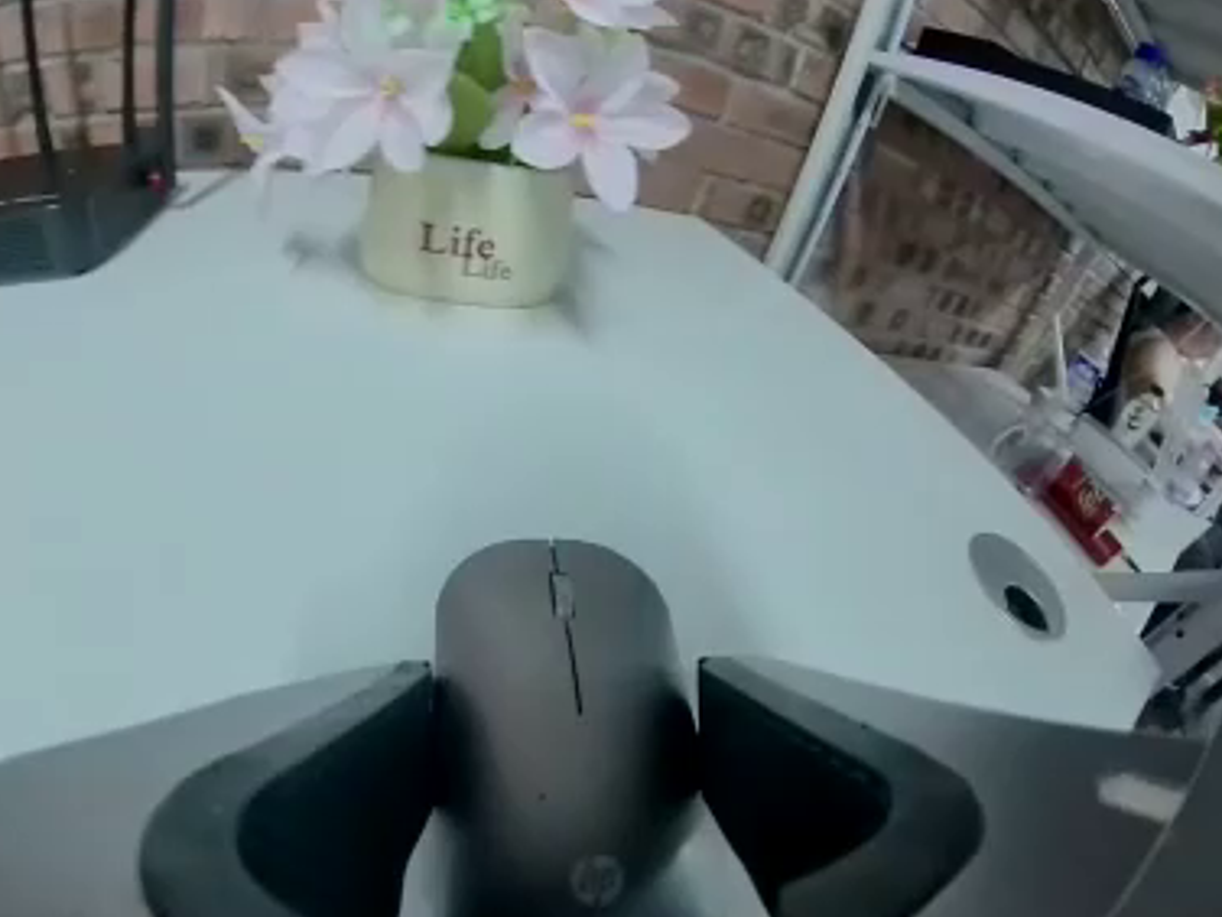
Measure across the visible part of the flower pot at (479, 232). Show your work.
Actual size ≈ 7.3 cm
Edge pixels: (460, 299), (476, 160)
Size in pixels = √((476 - 460)² + (299 - 160)²) = 140 px
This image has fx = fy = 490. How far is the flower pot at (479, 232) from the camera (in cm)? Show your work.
Distance from the camera = focal length × actual size / size in pixels = 490 × 7.3 / 140 = 25.6 cm
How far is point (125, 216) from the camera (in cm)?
24.9
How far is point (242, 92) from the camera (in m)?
0.364
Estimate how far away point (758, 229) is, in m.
0.618
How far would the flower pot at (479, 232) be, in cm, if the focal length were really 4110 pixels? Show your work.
Distance from the camera = focal length × actual size / size in pixels = 4110 × 7.3 / 140 = 214.3 cm
